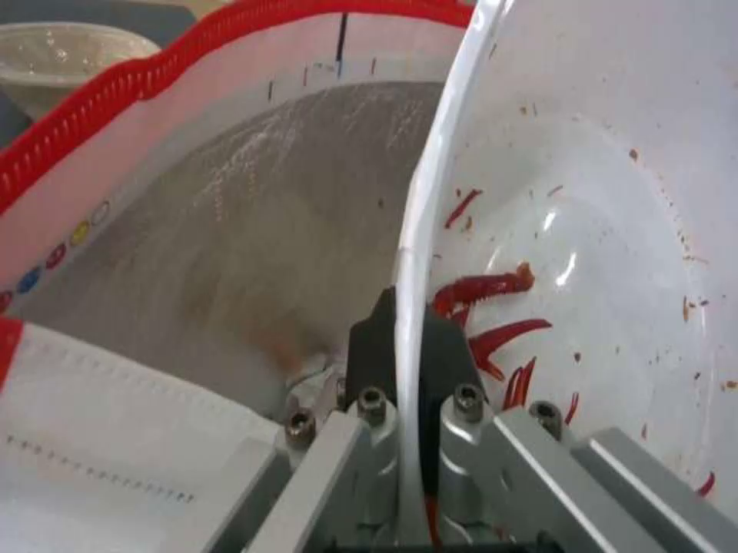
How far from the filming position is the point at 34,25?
49.2 centimetres

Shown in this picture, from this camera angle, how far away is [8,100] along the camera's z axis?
483 mm

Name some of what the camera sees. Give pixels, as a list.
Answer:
- white plastic bowl (607, 231)
